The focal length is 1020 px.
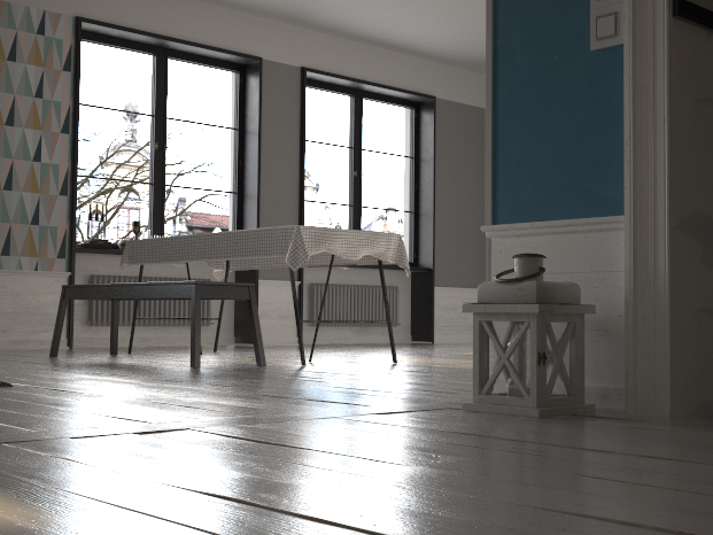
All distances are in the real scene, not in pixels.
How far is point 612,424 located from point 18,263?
234 inches

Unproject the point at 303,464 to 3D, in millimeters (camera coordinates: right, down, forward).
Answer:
(-100, 375, 1939)

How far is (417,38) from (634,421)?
761 cm

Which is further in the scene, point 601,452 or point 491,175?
point 491,175

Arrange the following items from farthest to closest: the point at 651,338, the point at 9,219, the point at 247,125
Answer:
the point at 247,125 → the point at 9,219 → the point at 651,338

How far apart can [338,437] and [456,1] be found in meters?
6.97

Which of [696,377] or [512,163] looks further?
[512,163]

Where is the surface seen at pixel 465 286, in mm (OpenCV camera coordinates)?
(1190, 206, 11075)

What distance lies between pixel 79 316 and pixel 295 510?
283 inches

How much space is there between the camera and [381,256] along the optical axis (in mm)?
6139

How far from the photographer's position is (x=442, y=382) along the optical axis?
4344mm

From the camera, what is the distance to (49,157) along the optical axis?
788 centimetres

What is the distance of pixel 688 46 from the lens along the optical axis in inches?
120

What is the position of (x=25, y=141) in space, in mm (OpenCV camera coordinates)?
(-2519, -958, 7748)

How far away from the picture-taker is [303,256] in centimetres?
559

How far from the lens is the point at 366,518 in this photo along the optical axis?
1.41m

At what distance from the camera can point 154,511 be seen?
57.6 inches

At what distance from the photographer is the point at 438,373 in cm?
506

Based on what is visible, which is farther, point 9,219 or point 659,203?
point 9,219

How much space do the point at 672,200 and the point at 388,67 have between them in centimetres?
766

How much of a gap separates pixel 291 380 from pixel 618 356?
67.8 inches

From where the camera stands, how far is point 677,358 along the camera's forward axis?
2955 mm

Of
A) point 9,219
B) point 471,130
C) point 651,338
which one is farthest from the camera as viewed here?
point 471,130
